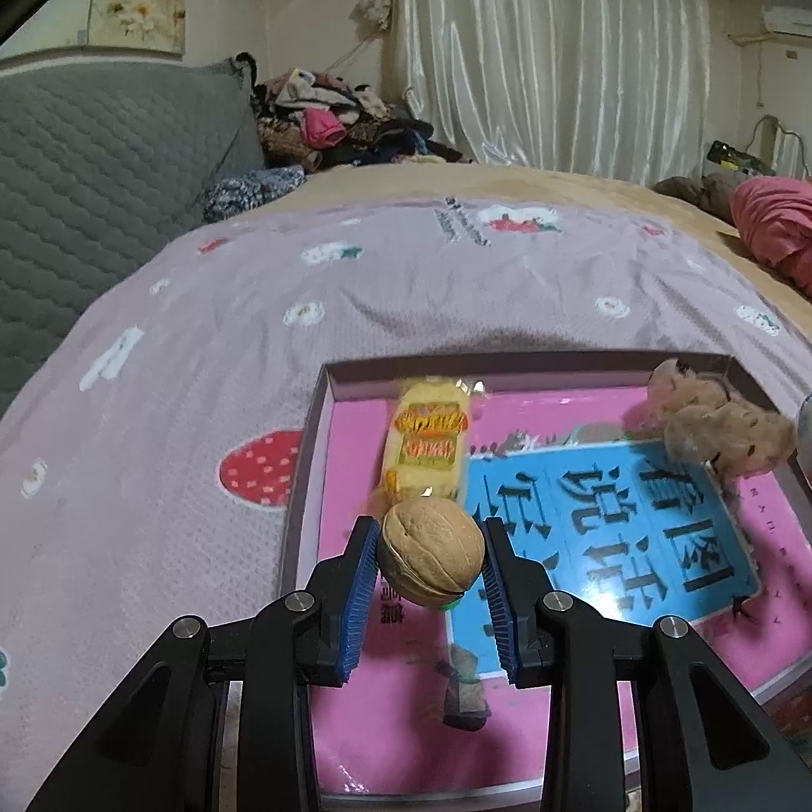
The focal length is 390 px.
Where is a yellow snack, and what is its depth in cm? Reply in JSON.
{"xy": [426, 435], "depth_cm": 18.6}
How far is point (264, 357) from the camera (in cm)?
26.8
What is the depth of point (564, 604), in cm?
7.5
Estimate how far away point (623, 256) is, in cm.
41.4
